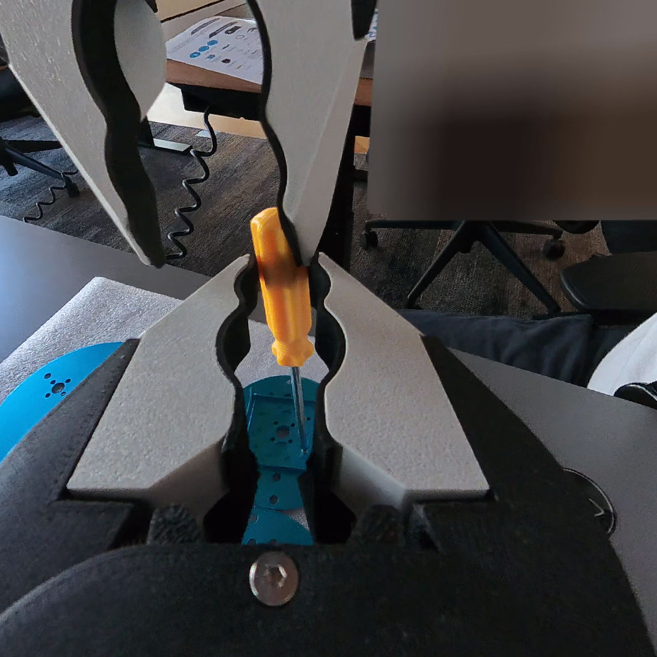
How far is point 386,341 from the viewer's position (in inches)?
3.79

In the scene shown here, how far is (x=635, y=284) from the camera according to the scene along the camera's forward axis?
0.476 metres

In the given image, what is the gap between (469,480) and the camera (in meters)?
0.070

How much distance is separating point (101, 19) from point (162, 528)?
0.109 metres

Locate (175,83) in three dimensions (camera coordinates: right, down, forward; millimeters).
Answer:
(-235, -375, 571)

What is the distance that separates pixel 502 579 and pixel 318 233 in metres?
0.090

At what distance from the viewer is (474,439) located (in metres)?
0.076

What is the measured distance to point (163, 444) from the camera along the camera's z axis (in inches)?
2.76

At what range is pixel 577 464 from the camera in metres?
0.239

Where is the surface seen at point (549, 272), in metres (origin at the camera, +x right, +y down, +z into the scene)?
(0.723, -0.195, 1.424)

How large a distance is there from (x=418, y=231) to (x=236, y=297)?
1.534 metres

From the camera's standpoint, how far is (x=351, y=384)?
8.5 cm

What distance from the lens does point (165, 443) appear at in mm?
70

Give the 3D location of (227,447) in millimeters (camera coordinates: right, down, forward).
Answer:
(-18, 20, 71)

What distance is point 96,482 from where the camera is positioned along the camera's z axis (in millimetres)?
64
